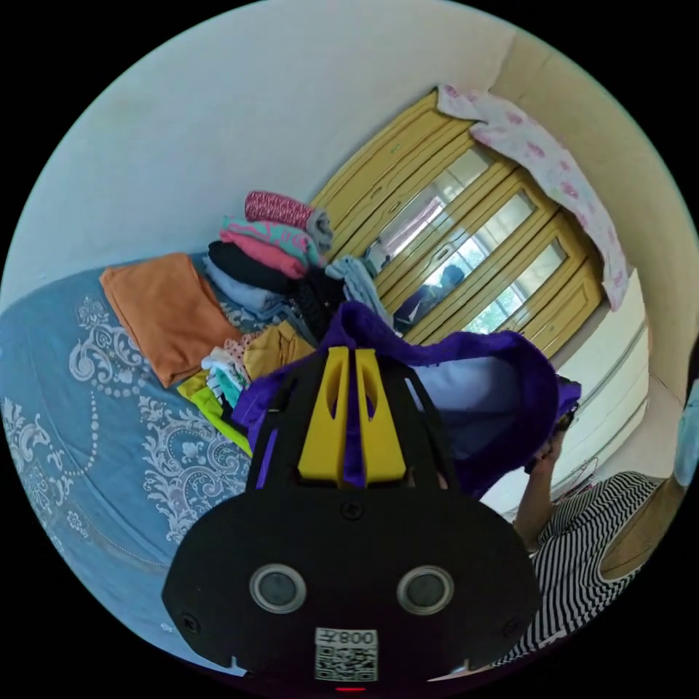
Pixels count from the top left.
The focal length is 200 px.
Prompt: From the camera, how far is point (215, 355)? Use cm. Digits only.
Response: 36.7

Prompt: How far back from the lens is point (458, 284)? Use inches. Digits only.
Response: 47.5

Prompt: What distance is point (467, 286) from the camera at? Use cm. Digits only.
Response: 119.4

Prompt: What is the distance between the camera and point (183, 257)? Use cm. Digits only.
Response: 48.3

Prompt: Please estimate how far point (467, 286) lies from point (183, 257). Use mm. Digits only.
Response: 1502

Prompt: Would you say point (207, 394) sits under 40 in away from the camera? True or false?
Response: true

